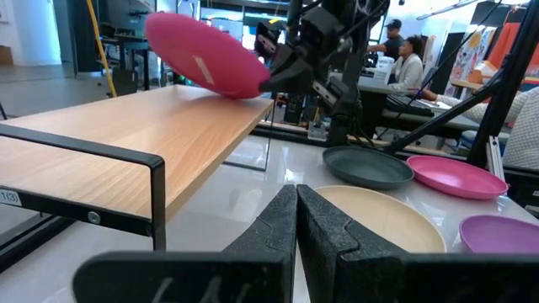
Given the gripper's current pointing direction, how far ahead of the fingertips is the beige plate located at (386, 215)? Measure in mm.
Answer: 271
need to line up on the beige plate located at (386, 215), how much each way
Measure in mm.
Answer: right: 168, down: 181
